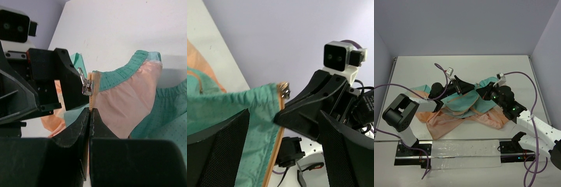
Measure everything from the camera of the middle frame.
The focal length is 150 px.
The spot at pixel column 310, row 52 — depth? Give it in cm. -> 63.3 cm
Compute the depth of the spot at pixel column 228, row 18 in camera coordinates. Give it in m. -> 0.591 m
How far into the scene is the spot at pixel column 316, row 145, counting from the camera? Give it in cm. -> 48.2 cm
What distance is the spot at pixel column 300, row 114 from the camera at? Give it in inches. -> 7.2 in
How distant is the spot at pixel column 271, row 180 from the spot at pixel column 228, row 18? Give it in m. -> 0.642 m
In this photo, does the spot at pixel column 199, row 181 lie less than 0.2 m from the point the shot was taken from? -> Yes
